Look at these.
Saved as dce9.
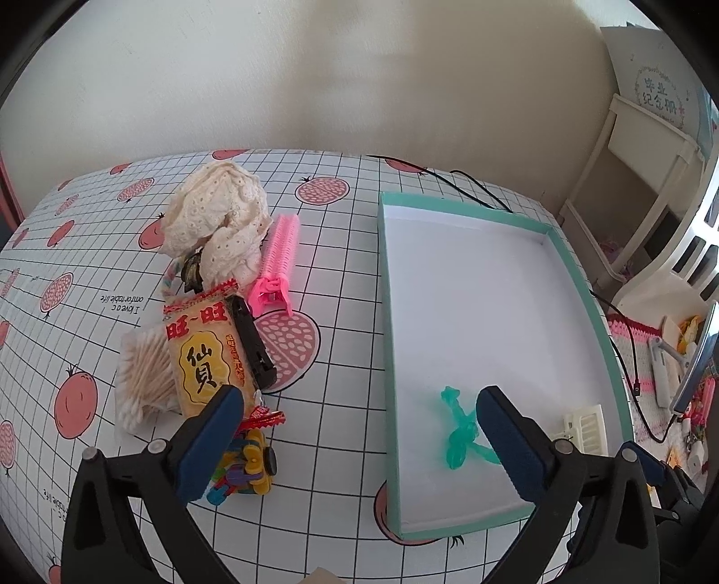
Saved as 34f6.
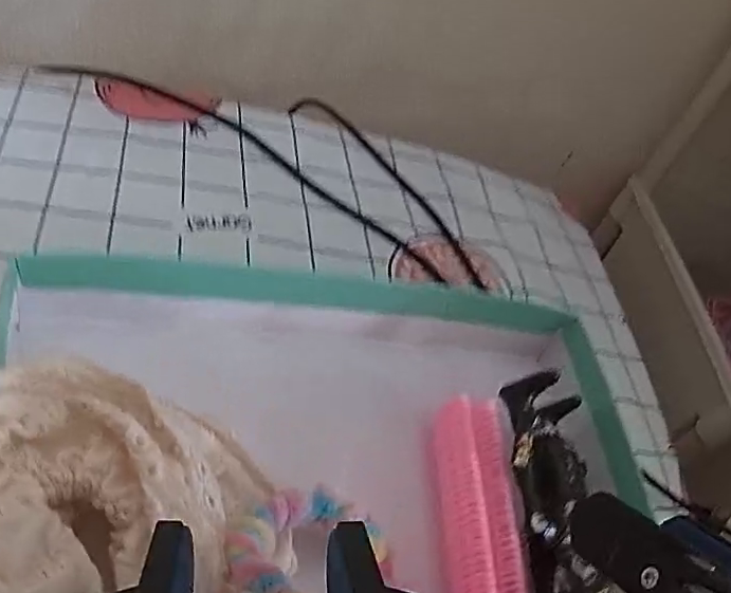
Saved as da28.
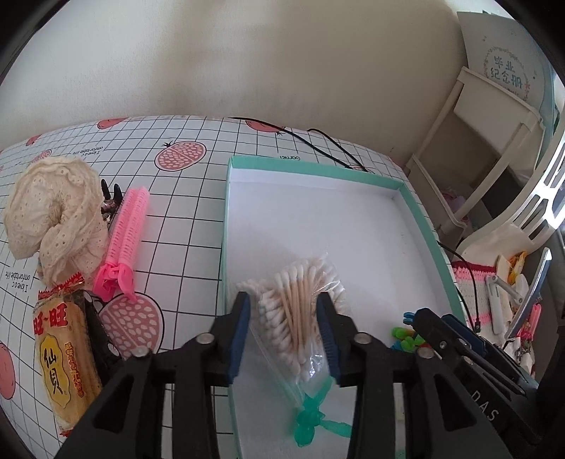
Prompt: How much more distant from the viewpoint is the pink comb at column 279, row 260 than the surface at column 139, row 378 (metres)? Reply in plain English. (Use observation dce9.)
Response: Relative to the camera, the pink comb at column 279, row 260 is deeper than the surface at column 139, row 378 by 0.075 metres.

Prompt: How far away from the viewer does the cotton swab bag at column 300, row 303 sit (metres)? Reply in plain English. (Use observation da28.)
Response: The cotton swab bag at column 300, row 303 appears at a camera distance of 0.129 metres.

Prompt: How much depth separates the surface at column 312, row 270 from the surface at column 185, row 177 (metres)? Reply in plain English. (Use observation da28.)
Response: The additional distance from the camera to the surface at column 185, row 177, beyond the surface at column 312, row 270, is 0.074 metres.

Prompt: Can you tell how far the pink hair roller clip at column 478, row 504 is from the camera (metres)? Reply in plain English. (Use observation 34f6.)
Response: The pink hair roller clip at column 478, row 504 sits 0.202 metres from the camera.

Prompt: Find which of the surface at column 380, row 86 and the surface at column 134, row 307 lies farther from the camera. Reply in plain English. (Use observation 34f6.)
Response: Of the surface at column 380, row 86 and the surface at column 134, row 307, the one farther from the camera is the surface at column 380, row 86.

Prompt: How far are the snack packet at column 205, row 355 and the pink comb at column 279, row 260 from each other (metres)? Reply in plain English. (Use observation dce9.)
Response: The distance separating the snack packet at column 205, row 355 and the pink comb at column 279, row 260 is roughly 0.106 metres.

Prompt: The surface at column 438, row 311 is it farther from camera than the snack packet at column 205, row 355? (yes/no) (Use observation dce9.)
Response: Yes

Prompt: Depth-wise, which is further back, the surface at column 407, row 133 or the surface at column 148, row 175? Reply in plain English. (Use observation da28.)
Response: Of the surface at column 407, row 133 and the surface at column 148, row 175, the camera is farther from the surface at column 407, row 133.

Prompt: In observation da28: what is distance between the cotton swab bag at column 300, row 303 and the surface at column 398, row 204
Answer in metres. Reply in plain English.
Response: The 3D distance between the cotton swab bag at column 300, row 303 and the surface at column 398, row 204 comes to 0.223 metres.

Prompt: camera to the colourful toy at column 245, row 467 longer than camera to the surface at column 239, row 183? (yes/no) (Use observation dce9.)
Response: No

